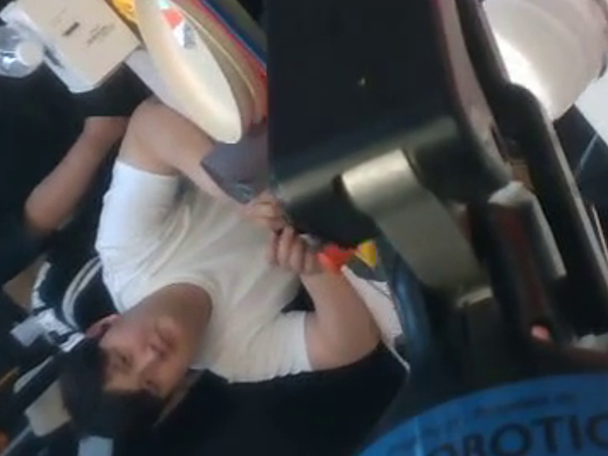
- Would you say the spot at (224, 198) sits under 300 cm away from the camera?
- yep
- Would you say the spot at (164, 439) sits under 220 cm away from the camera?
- nope
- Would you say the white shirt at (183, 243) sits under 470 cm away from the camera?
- yep
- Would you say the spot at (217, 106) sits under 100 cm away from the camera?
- nope
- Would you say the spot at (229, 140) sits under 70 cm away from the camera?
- nope
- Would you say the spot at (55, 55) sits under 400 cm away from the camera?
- yep
